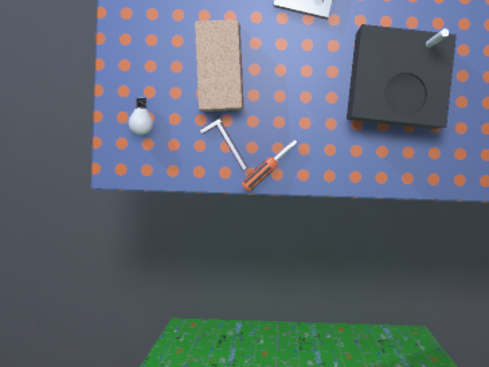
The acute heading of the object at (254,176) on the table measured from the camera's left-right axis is 42 degrees.
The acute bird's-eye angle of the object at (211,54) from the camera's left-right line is 87 degrees.
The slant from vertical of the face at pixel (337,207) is 90 degrees.
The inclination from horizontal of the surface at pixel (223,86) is 0 degrees.
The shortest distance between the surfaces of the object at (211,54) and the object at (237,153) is 0.009 m.
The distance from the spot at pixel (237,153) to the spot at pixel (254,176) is 0.037 m.
